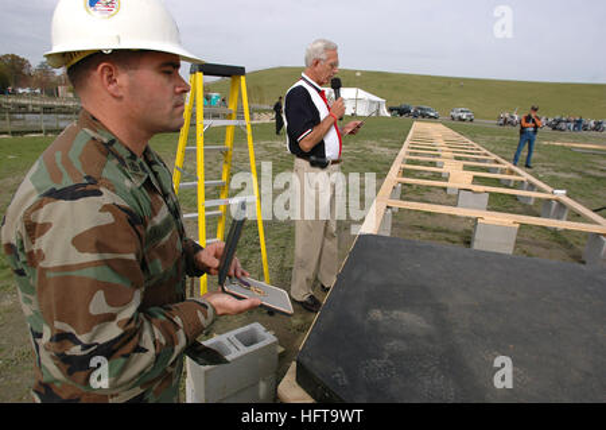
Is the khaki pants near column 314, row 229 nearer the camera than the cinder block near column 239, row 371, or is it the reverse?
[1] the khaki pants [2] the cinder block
[2]

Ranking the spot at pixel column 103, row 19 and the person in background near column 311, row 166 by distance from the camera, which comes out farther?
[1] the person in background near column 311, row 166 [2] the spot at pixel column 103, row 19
[1]

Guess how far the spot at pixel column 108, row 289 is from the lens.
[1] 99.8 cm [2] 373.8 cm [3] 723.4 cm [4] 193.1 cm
[1]

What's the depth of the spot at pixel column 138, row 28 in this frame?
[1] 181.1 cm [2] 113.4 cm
[2]

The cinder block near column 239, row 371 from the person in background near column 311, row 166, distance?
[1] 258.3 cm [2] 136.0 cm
[2]

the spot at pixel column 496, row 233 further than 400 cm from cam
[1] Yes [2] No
[2]

